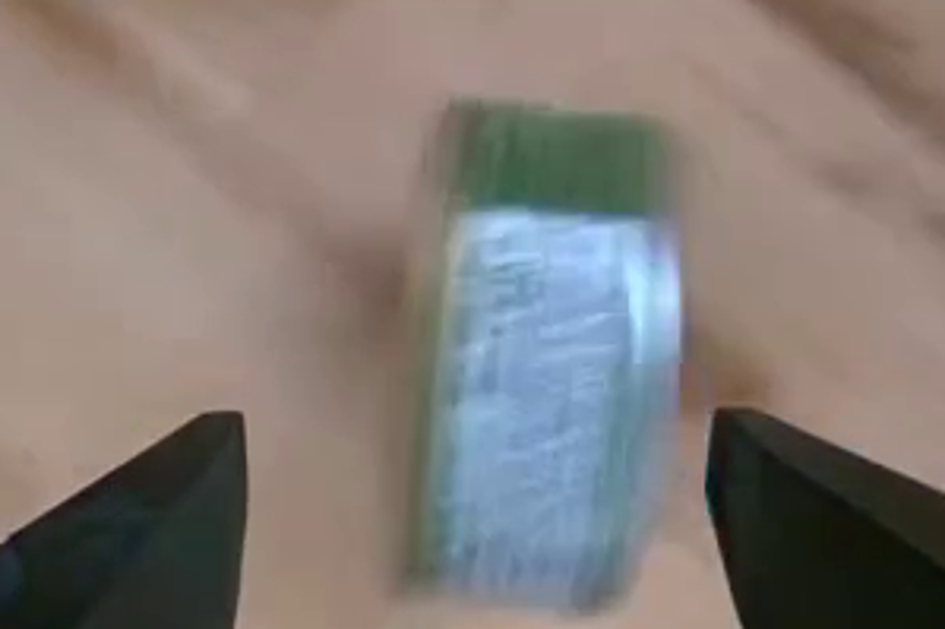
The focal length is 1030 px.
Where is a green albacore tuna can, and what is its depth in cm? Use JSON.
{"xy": [548, 257], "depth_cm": 13.9}
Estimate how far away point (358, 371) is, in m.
0.226
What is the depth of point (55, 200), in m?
0.235
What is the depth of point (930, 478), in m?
0.207
